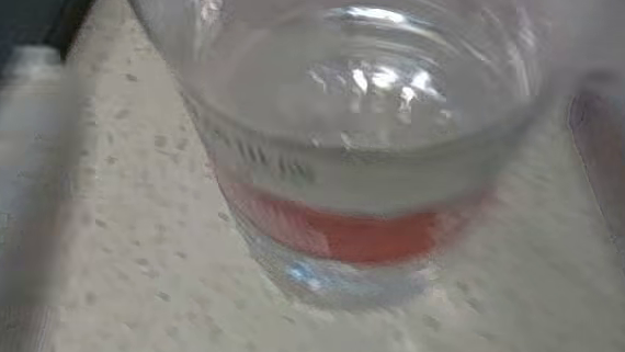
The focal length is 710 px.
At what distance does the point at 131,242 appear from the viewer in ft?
0.68

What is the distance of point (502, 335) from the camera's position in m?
0.20

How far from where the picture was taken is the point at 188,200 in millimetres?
212

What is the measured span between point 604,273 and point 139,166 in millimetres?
139

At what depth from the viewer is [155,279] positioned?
0.20 metres

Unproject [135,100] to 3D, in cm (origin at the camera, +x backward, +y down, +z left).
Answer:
(-22.5, -2.4, 5.7)

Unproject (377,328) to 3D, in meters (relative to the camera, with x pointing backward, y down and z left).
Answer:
(-0.198, 0.042, -0.018)

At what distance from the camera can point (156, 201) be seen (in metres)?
0.21

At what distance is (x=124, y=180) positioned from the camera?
0.21 m

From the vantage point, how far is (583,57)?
0.23 metres

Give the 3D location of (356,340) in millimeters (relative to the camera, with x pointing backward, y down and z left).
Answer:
(-197, 45, -12)

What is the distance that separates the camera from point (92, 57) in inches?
9.06

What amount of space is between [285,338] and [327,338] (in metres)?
0.01

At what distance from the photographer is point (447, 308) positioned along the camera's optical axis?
0.20 meters
